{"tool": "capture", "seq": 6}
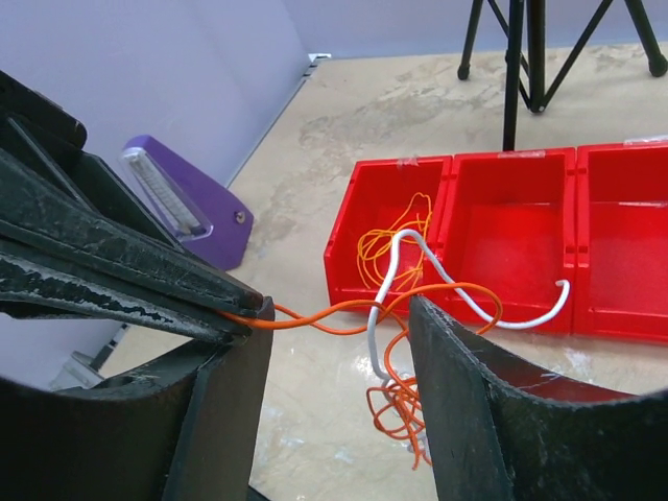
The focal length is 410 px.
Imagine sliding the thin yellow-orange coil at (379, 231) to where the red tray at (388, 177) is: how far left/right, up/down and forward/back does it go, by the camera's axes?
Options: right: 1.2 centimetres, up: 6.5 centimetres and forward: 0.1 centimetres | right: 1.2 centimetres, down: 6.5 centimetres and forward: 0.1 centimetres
right: 1.2 centimetres, up: 6.5 centimetres and forward: 0.1 centimetres
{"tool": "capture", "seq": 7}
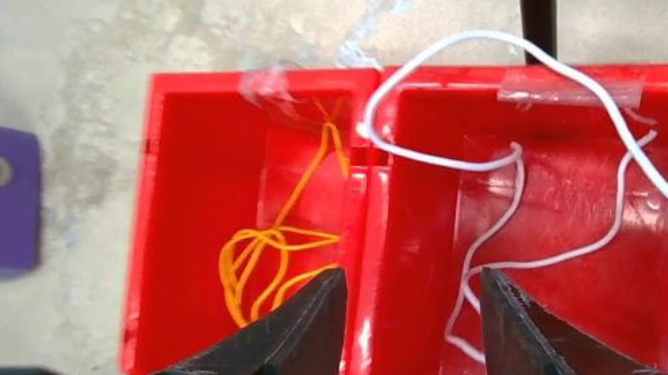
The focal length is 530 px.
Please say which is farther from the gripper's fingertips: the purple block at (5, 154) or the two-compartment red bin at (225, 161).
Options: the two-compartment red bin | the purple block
the purple block
